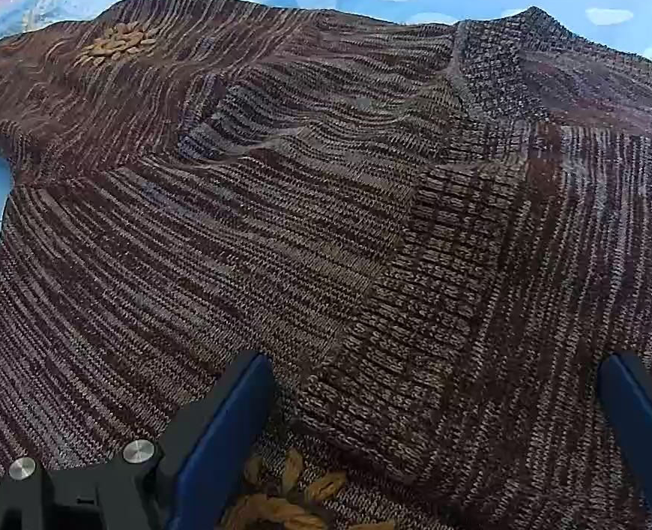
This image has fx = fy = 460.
The spot at (130, 440) and the spot at (76, 79) differ in depth, and the closer of them is the spot at (130, 440).
The spot at (201, 212) and the spot at (470, 484) differ in depth, and the closer of them is the spot at (470, 484).
The spot at (342, 86) and the spot at (304, 0) differ in depth, and the closer of them is the spot at (342, 86).
